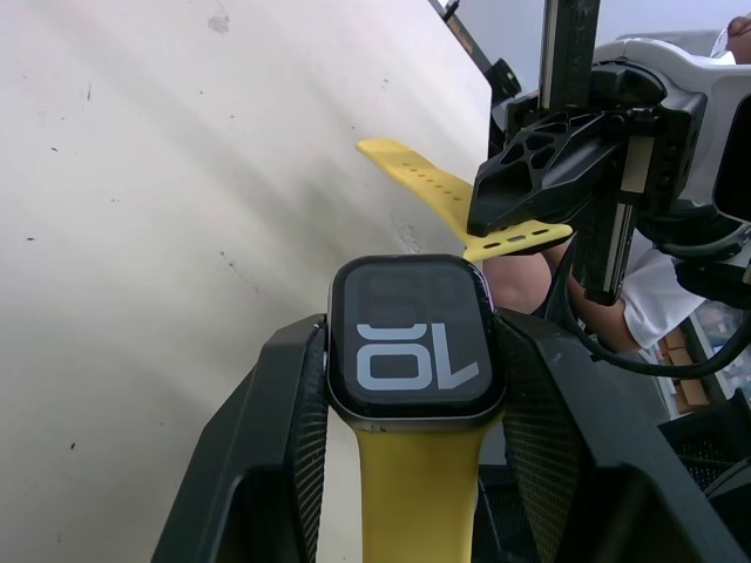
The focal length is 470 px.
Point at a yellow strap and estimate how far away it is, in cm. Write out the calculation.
Location: (418, 475)
Endpoints: (363, 498), (475, 494)
Apparent size = sqrt((475 - 363)^2 + (498 - 494)^2) = 112 px
Actual size: about 2.2 cm
Distance = focal length * actual size / apparent size = 470 * 2.2 / 112 = 9.2 cm
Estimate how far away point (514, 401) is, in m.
0.084
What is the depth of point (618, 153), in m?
0.153
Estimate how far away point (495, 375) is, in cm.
8.7
